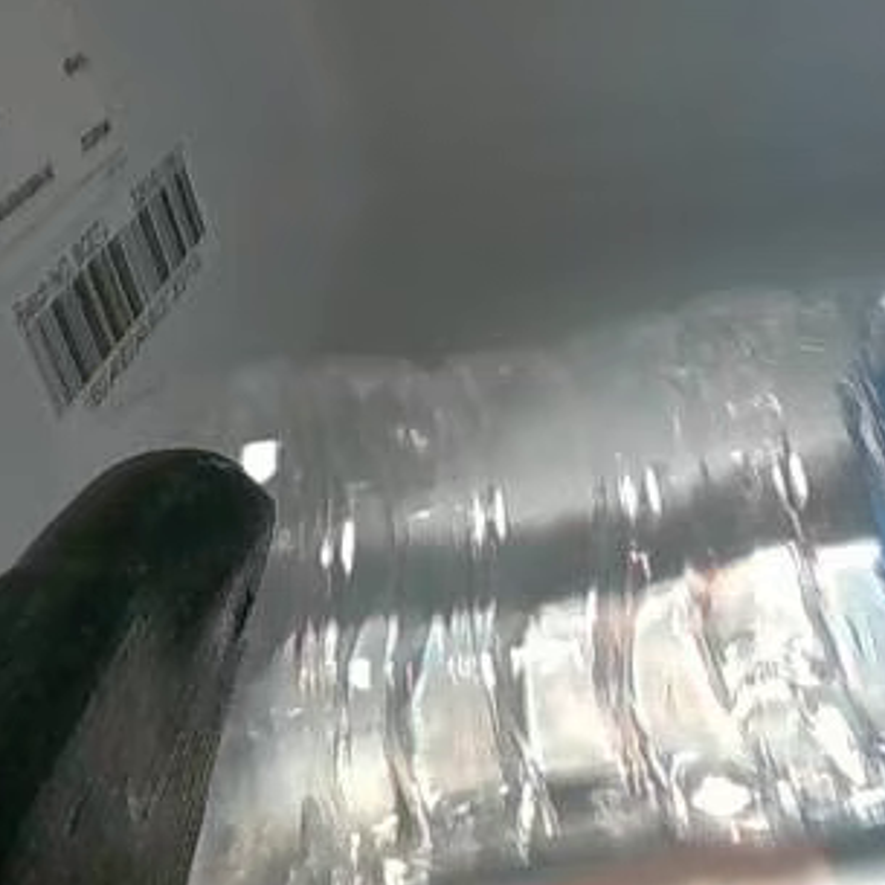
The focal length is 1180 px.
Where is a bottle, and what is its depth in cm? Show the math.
Location: (634, 587)
Edges: (786, 293), (876, 823)
Size in pixels = √((876 − 786)² + (823 − 293)²) = 538 px
Actual size ≈ 6.7 cm
Distance = focal length × actual size ÷ size in pixels = 1180 × 6.7 ÷ 538 = 14.7 cm
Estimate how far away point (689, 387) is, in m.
0.159
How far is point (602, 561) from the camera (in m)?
0.144
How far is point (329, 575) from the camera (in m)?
0.147
